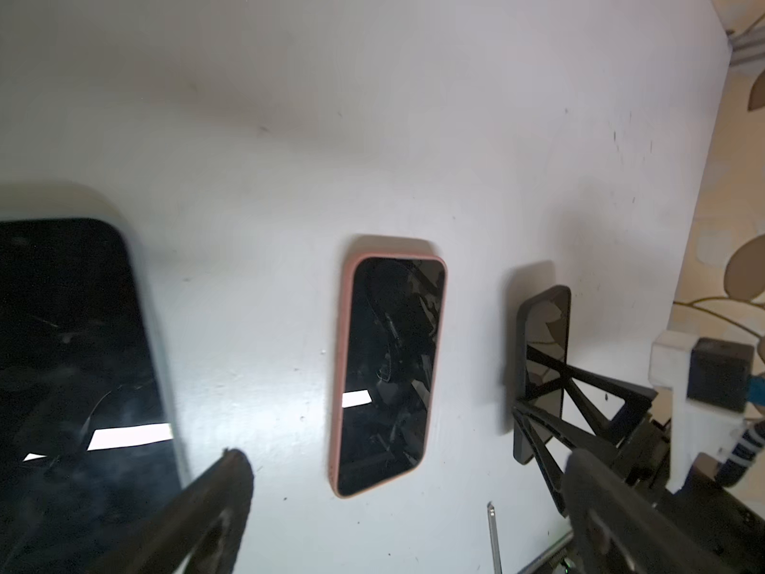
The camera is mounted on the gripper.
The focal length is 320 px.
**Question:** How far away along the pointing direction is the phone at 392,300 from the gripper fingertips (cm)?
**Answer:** The phone at 392,300: 11.2 centimetres.

